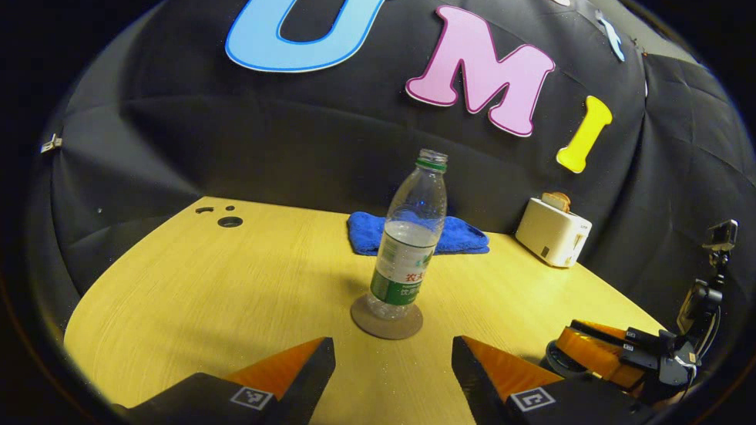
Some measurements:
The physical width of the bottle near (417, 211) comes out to 5.8 centimetres.
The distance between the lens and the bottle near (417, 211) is 24.0 centimetres.
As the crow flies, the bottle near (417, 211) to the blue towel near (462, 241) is 37.7 centimetres.
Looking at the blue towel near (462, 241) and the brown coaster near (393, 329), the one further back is the blue towel.
